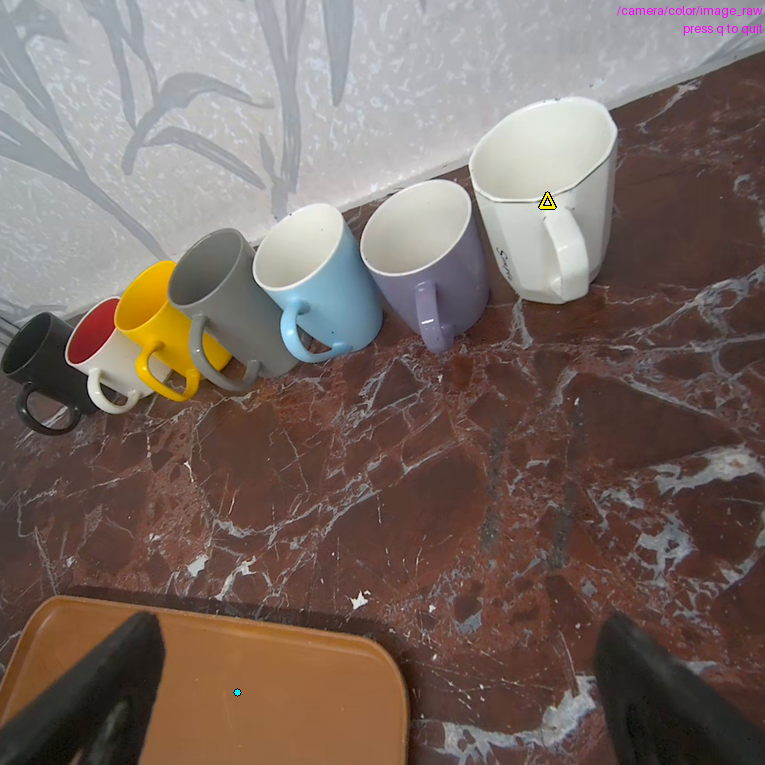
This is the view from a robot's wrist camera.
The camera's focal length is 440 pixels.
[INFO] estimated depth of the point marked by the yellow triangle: 0.245 m
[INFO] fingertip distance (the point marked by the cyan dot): 0.271 m
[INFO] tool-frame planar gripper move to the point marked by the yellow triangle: 0.102 m right; 0.063 m up
